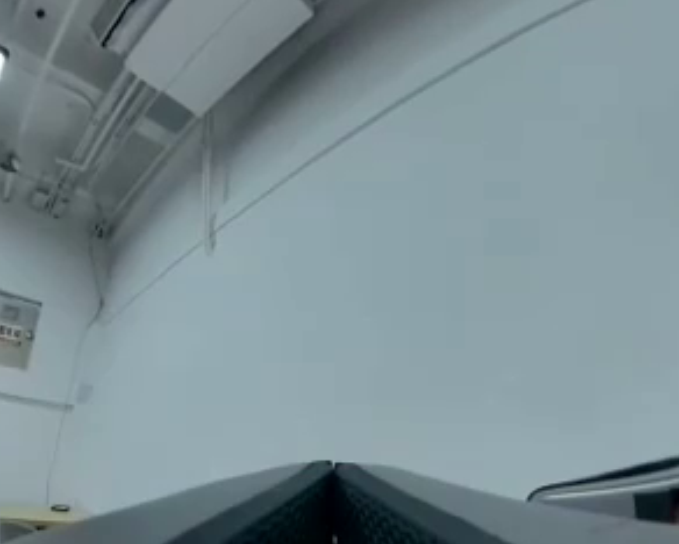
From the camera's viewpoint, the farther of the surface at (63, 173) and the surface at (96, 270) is the surface at (96, 270).
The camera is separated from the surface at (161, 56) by 1.47 m.
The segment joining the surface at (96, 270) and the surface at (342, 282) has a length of 2.69 m.
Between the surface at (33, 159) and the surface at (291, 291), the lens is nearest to the surface at (291, 291).
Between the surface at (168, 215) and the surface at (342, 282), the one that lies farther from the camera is the surface at (168, 215).
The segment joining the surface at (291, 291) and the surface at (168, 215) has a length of 1.44 m.
